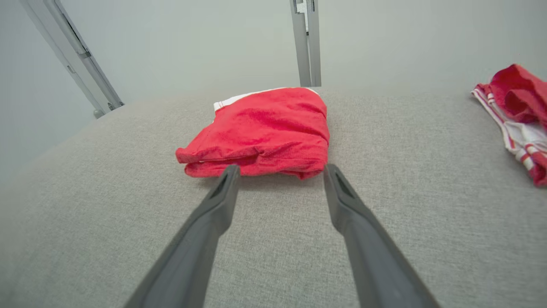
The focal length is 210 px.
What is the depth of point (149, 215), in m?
0.233
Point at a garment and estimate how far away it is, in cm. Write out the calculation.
Location: (266, 136)
Opposite edges: (201, 131), (328, 134)
Size in pixels = √((328 − 201)² + (134 − 131)²) = 127 px
True size ≈ 15.1 cm
Depth = focal length × true size / size in pixels = 210 × 15.1 / 127 = 25.0 cm
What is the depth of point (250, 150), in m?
0.203
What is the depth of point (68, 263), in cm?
21.6
